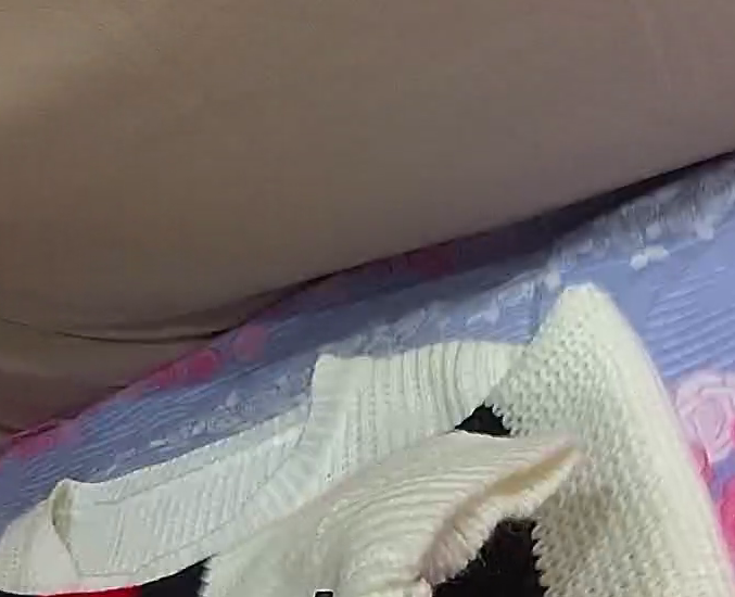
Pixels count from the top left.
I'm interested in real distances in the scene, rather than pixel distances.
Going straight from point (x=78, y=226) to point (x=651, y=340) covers 29.3 cm.
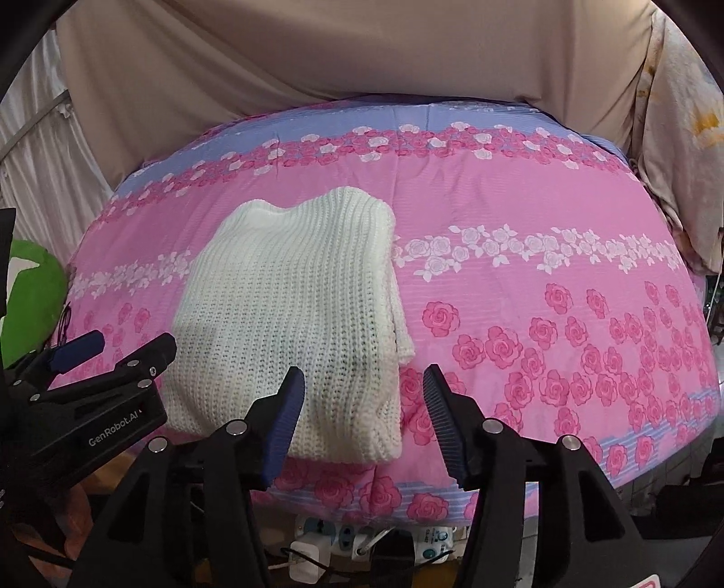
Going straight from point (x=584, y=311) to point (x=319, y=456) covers 29.3 cm.
